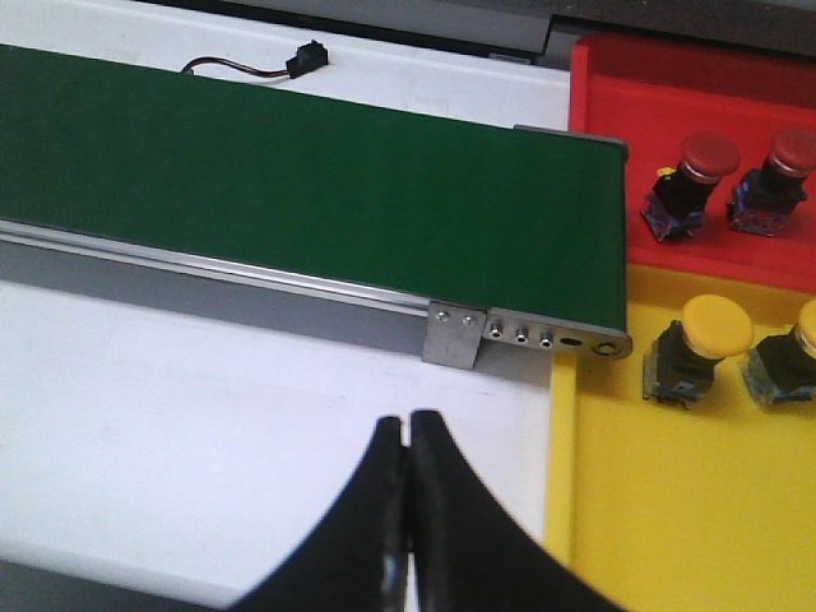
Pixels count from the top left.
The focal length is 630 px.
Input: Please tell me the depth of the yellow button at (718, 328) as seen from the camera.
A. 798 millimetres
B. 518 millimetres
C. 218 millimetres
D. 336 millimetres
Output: D
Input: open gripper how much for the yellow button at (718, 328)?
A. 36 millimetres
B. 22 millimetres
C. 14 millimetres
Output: A
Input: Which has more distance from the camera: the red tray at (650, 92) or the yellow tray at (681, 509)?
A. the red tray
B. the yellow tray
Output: A
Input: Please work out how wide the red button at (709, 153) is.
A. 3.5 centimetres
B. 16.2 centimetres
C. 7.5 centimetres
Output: A
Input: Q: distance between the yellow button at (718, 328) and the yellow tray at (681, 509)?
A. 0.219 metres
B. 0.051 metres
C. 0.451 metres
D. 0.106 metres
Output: D
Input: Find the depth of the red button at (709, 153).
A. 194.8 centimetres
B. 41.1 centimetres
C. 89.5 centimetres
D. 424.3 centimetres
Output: B
